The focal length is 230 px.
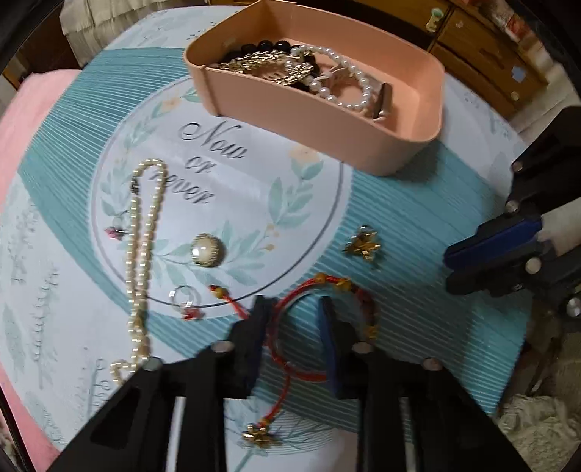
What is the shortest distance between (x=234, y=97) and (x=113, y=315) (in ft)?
0.553

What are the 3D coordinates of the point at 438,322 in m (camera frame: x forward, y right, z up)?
(0.139, 0.110, -0.063)

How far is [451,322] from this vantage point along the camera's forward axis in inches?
5.49

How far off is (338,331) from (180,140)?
0.161m

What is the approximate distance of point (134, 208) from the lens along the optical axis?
137 millimetres

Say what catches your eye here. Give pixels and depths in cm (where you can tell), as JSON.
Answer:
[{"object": "pink tray", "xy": [404, 155], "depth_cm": 12.6}, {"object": "round pearl brooch", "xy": [207, 250], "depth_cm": 13.3}, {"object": "long pearl necklace", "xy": [138, 253]}, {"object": "red cord bracelet", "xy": [330, 281]}, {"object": "gold charm", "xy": [260, 437], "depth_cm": 11.4}, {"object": "red stone", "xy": [184, 299], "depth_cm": 12.9}]

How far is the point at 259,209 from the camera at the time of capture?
143mm

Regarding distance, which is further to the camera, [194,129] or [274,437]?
[194,129]

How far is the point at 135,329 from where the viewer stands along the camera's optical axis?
0.399 ft

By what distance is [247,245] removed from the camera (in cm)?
13.9

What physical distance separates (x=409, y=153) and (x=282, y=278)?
0.359 feet

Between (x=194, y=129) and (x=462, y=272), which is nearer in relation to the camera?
(x=462, y=272)

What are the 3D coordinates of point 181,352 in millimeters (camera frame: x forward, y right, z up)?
(122, -69, -73)

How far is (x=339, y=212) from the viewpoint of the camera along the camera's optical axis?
14.7 centimetres

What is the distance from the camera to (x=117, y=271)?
128mm

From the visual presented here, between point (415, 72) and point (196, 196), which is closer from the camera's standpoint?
point (196, 196)

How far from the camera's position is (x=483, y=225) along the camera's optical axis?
0.342 feet

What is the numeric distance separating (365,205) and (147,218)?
0.147 meters
